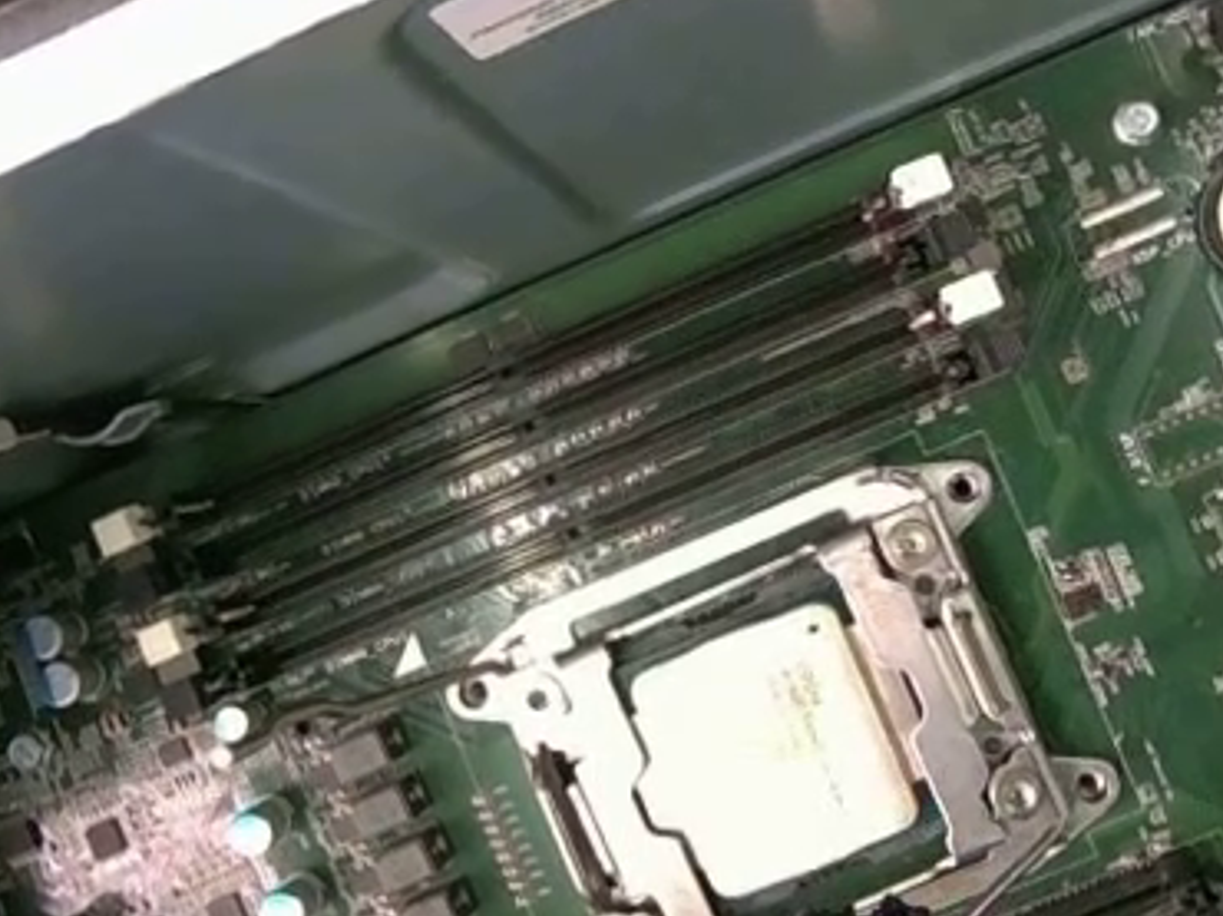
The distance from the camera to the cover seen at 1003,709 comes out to two hundred twenty millimetres.
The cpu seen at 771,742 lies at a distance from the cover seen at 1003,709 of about thirty-nine millimetres.
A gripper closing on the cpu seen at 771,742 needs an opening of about forty-three millimetres.
